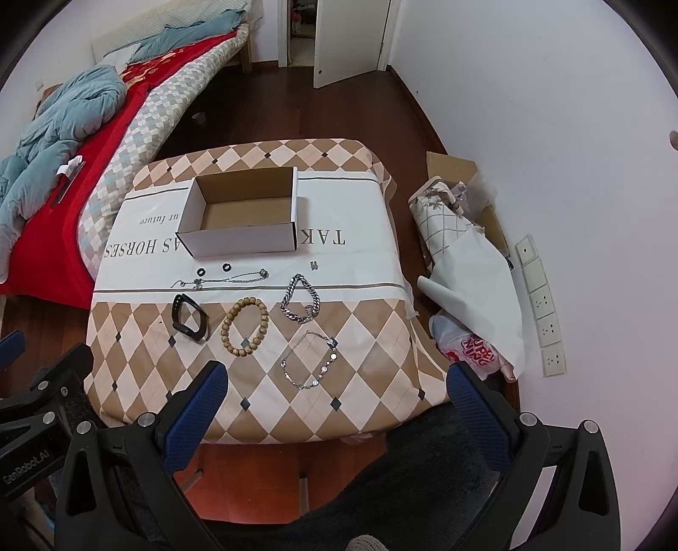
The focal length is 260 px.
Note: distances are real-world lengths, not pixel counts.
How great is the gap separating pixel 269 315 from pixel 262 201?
214 mm

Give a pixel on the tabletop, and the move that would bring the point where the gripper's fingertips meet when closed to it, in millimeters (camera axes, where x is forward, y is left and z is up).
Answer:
(296, 407), offset (189, 55, -121)

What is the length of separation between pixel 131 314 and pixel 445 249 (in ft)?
2.629

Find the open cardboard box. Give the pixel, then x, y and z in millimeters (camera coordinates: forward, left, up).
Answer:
(241, 246), at (378, 147, 64)

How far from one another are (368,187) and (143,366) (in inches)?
20.01

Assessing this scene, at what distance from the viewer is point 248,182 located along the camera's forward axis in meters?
0.404

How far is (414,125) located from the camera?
1355mm

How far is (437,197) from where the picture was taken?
2.646 feet

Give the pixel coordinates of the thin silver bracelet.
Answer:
[309, 360]

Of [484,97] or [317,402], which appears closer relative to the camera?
[317,402]

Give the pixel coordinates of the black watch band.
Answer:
[188,318]

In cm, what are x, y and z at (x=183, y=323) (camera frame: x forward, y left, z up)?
(34.6, 23.4, -5.3)

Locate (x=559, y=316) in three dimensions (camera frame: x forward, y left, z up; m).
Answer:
(0.544, -0.638, -0.083)

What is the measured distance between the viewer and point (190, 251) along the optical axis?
0.371m

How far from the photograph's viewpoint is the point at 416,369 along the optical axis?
1.169 feet

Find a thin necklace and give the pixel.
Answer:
[224,279]

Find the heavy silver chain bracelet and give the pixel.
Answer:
(301,299)

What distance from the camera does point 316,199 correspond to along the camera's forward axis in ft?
1.487

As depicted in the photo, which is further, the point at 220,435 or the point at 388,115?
the point at 388,115

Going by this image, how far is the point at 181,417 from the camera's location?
0.218 feet

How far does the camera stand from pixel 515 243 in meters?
0.739

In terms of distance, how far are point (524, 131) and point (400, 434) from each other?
0.944 m
